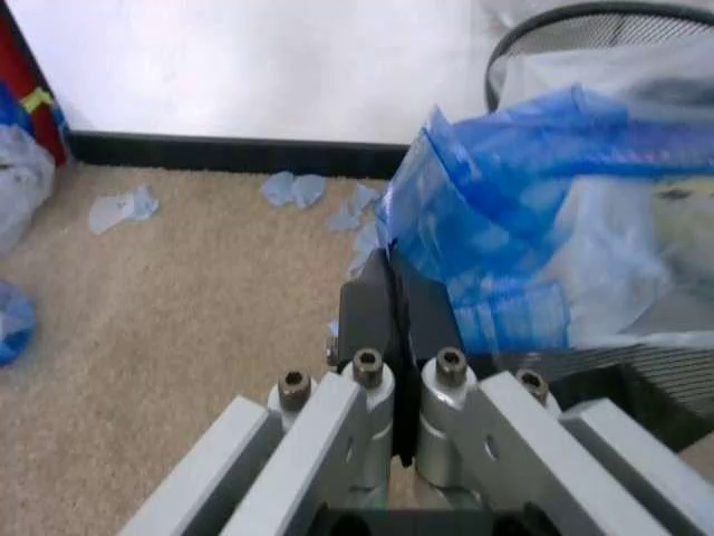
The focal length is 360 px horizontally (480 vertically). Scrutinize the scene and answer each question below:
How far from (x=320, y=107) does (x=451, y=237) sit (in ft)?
1.521

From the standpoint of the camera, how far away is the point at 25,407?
40.7 cm

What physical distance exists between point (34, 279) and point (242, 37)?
0.384 metres

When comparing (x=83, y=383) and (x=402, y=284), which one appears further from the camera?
(x=83, y=383)

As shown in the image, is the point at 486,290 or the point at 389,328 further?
the point at 486,290

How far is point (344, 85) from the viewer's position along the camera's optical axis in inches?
20.56

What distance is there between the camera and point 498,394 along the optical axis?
0.236ft

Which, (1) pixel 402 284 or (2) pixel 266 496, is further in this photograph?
(1) pixel 402 284

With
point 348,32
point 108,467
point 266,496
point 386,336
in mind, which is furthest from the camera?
point 348,32

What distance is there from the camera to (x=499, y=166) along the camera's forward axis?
117mm

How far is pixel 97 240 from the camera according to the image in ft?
1.769

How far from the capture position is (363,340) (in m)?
0.098

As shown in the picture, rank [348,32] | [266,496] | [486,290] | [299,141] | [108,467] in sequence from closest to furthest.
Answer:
[266,496], [486,290], [108,467], [348,32], [299,141]

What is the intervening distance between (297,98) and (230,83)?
3.92 inches

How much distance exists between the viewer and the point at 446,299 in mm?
109

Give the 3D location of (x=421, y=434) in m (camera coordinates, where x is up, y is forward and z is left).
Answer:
(-0.030, 0.090, -0.016)

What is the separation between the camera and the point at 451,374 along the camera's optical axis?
3.30 inches

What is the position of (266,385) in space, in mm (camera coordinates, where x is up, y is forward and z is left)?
(-98, 420, 103)

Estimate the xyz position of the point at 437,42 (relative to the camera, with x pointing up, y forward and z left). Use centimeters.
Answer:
(22.7, 47.9, -11.0)

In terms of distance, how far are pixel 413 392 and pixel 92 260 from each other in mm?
581

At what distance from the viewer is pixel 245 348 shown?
44.4cm

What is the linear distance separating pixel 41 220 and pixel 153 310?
0.856ft

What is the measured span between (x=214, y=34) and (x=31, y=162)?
323 millimetres
